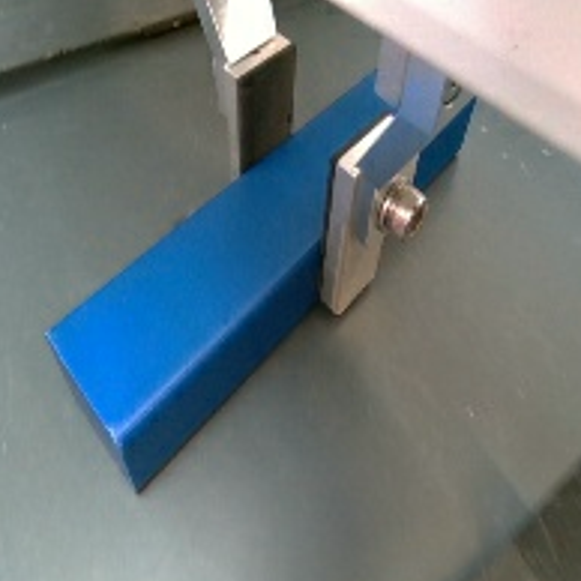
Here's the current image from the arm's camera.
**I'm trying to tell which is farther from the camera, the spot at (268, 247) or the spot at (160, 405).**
Comparing the spot at (268, 247) with the spot at (160, 405), the object at greater depth is the spot at (268, 247).

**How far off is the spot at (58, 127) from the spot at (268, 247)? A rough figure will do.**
The spot at (58, 127) lies at a distance from the spot at (268, 247) of about 105 millimeters.

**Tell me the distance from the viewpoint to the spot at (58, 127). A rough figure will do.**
The z-distance from the camera to the spot at (58, 127) is 185 millimeters.

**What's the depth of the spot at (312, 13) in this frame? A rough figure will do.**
The depth at the spot at (312, 13) is 239 millimeters.

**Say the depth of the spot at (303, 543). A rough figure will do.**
Relative to the camera, the spot at (303, 543) sits at a depth of 108 millimeters.

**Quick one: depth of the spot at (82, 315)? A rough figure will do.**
The depth of the spot at (82, 315) is 120 millimeters.

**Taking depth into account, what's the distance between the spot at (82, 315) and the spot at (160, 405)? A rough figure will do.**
The direct distance between the spot at (82, 315) and the spot at (160, 405) works out to 30 millimeters.

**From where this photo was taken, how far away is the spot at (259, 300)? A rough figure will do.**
The camera sees the spot at (259, 300) at a depth of 128 millimeters.

